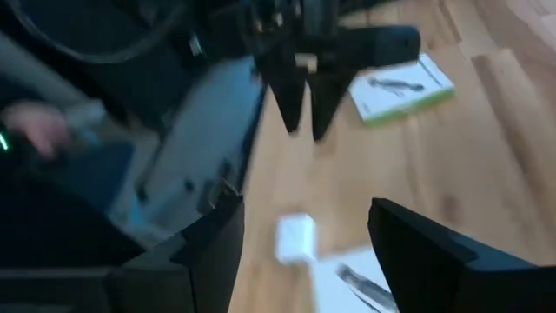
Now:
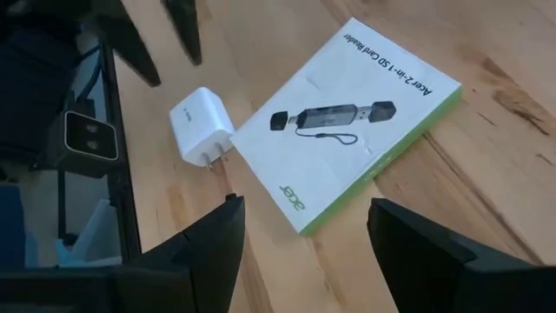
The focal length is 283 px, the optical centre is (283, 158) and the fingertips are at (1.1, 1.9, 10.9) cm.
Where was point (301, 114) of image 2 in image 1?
[364, 281]
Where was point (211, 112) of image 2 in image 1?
[304, 240]
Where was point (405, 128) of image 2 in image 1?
out of view
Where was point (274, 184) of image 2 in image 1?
out of view
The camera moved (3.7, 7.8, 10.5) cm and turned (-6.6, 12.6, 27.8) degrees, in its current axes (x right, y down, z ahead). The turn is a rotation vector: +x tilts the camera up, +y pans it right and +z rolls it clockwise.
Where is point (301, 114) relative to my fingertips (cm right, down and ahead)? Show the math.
Match in image 1: (364, 281)
Lens distortion: small
Corrected for the turn = (364, 281) rotated by (6.6, -12.6, -27.8) degrees = (336, 207)
Disparity in y = 207 - 114 = 93 px
Pixels from centre = 207 - 158 = 49 px
Depth = (focal length * move down - pixels from centre * move ahead) / disparity = (283 * 7.8 - 49 * 10.5) / 93 = (2207.4 - 514.5) / 93 = 1692.9 / 93 = 18.2 cm
Right of the camera = (x - centre x) * depth / focal length = (301 - 283) * 18.2 / 283 = 1.2 cm
Down from the camera = (y - centre y) * depth / focal length = (114 - 158) * 18.2 / 283 = -2.8 cm
Offset = (right, down, depth) - fingertips = (1.2, -2.8, 18.2) - (1.1, 1.9, 10.9) = (0.1, -4.7, 7.3) cm
Between the fingers? no
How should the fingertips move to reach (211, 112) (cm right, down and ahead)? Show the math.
Match in image 1: (304, 240)
Lens distortion: small
Corrected for the turn = (304, 240) rotated by (6.6, -12.6, -27.8) degrees = (271, 202)
Disparity in y = 202 - 112 = 90 px
Pixels from centre = 202 - 158 = 44 px
Depth = (focal length * move down - pixels from centre * move ahead) / disparity = (283 * 7.8 - 44 * 10.5) / 90 = (2207.4 - 462) / 90 = 1745.4 / 90 = 19.4 cm
Right of the camera = (x - centre x) * depth / focal length = (211 - 283) * 19.4 / 283 = -4.9 cm
Down from the camera = (y - centre y) * depth / focal length = (112 - 158) * 19.4 / 283 = -3.2 cm
Offset = (right, down, depth) - fingertips = (-4.9, -3.2, 19.4) - (1.1, 1.9, 10.9) = (-6.0, -5.1, 8.5) cm
Between the fingers? no
